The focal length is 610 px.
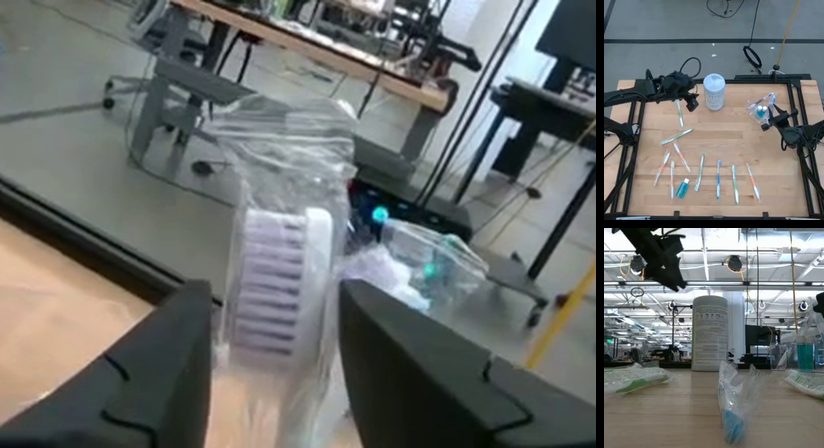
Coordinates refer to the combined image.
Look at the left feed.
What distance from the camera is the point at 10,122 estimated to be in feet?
8.533

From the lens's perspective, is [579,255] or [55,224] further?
[579,255]

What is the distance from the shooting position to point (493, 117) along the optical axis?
10.492ft

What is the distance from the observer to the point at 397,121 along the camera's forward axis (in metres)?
2.754

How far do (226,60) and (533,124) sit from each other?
1.473m

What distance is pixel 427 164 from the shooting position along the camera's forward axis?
286.6cm

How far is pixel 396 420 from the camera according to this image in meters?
0.084

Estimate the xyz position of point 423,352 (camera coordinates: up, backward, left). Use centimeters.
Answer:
(-1.6, -7.9, -1.5)

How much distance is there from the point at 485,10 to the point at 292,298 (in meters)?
4.446

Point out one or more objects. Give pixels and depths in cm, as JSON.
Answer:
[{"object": "wrapped toothbrush", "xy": [280, 281], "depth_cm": 11.3}]

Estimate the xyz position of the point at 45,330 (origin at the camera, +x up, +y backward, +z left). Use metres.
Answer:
(-0.059, -0.325, 0.141)

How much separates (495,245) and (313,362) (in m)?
3.437

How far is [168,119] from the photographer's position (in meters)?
2.846

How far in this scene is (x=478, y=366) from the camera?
0.076 meters

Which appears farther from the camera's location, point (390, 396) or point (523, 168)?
point (523, 168)

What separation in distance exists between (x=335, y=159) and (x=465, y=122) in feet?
9.823

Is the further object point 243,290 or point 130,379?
point 243,290

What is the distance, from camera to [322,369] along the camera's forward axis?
0.118 metres
